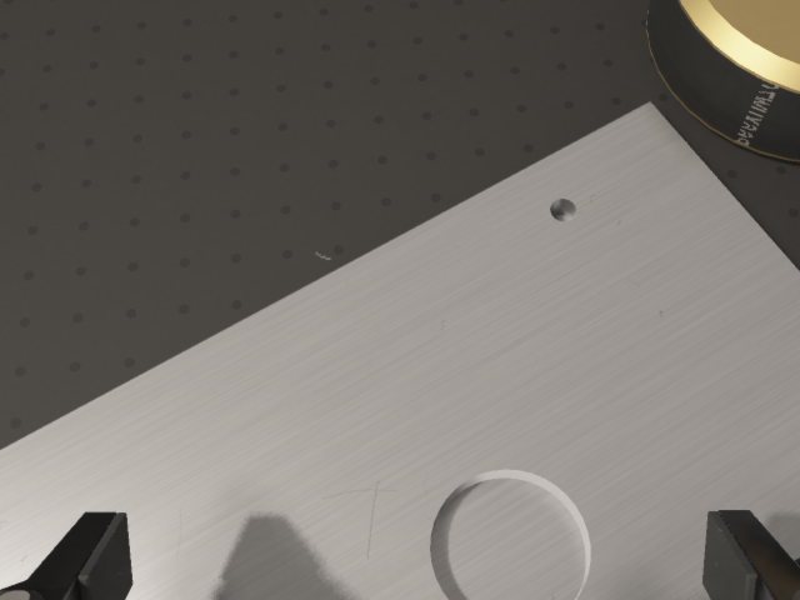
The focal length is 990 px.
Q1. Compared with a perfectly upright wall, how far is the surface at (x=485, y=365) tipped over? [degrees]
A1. 90

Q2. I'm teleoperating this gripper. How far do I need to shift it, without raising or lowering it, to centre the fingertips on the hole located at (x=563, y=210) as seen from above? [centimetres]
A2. 10

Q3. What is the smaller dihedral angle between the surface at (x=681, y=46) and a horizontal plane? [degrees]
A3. 90

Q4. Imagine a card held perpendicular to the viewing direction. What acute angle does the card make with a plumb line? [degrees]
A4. 64

